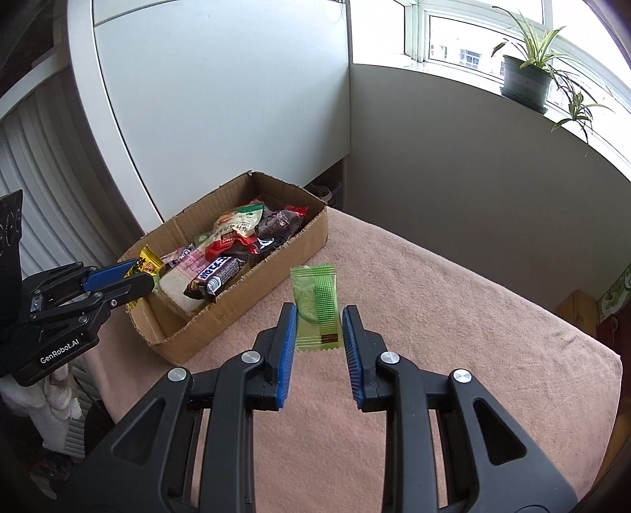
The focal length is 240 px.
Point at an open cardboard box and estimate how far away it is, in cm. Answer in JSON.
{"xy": [272, 272], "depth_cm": 25.5}
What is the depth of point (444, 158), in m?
0.592
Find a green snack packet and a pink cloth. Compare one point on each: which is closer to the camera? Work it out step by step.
Green snack packet: pixel (315, 308), depth ≈ 12.1 cm
Pink cloth: pixel (453, 336), depth ≈ 22.4 cm
Depths: 12.1 < 22.4
Closer: green snack packet
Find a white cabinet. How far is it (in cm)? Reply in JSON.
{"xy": [221, 87], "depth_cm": 33.0}
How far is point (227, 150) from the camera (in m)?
0.411
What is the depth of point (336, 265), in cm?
30.2
